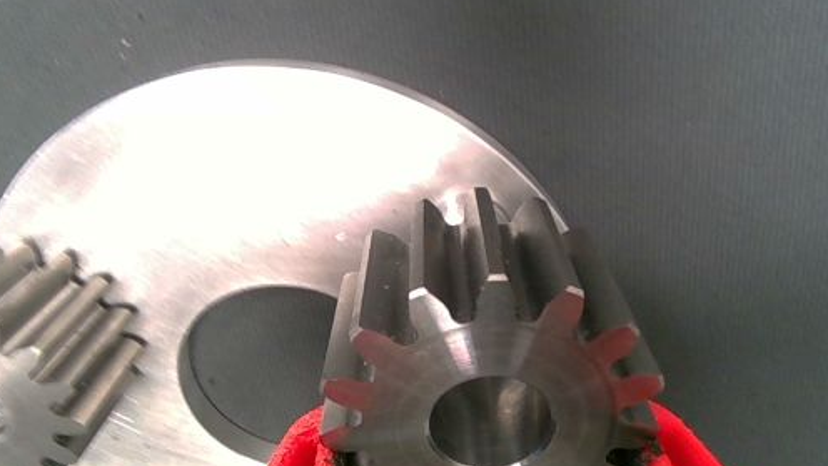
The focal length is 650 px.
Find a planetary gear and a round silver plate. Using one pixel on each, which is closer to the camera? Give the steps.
Planetary gear: pixel (489, 364), depth ≈ 7.6 cm
Round silver plate: pixel (214, 182), depth ≈ 12.0 cm
Depths: 7.6 < 12.0
Closer to the camera: planetary gear
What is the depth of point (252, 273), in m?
0.128
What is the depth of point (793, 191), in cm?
12.6
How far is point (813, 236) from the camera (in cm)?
13.0
